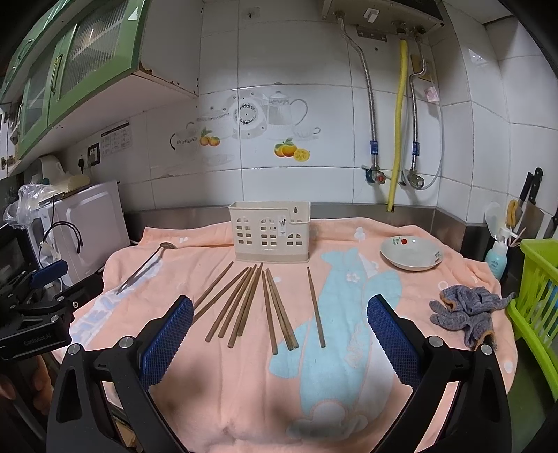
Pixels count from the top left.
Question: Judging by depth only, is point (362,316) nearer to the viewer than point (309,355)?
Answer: Nope

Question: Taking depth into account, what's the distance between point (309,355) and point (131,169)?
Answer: 78.0 cm

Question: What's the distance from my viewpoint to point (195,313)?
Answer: 36.7 cm

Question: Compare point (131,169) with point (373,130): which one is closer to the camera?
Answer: Point (373,130)

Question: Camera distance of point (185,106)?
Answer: 52.7 cm

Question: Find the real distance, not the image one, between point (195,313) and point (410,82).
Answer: 83.0 cm

